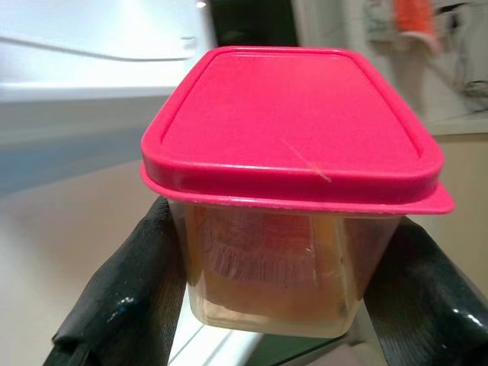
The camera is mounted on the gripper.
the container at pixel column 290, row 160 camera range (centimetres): 5.9
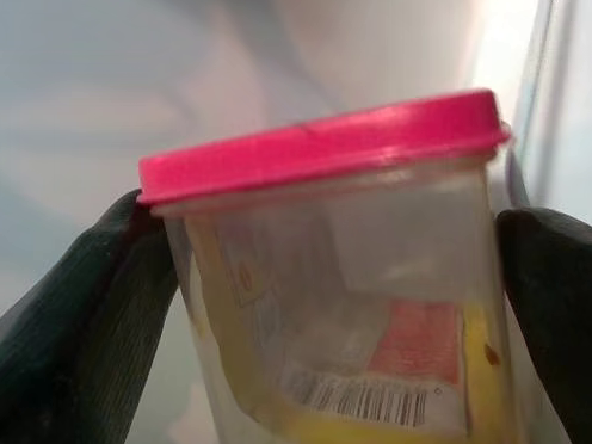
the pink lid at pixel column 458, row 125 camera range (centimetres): 6.7
